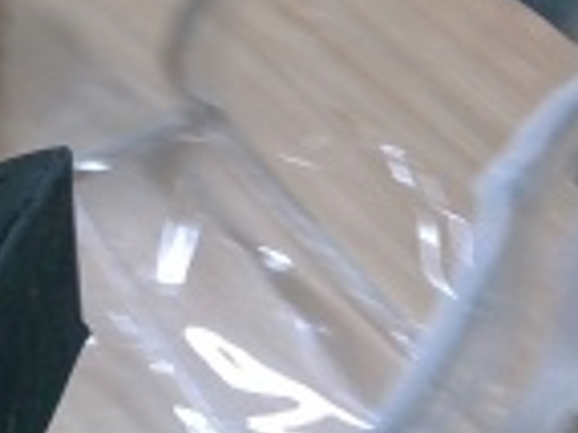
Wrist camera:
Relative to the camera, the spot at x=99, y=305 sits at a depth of 36.5cm.
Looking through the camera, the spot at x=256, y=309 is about 38.1cm away.
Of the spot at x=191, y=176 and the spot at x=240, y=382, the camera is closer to the spot at x=240, y=382.
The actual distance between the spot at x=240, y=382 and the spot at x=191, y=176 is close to 10.7cm.
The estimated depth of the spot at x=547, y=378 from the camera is 39.3cm.
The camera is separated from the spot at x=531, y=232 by 44.4cm.
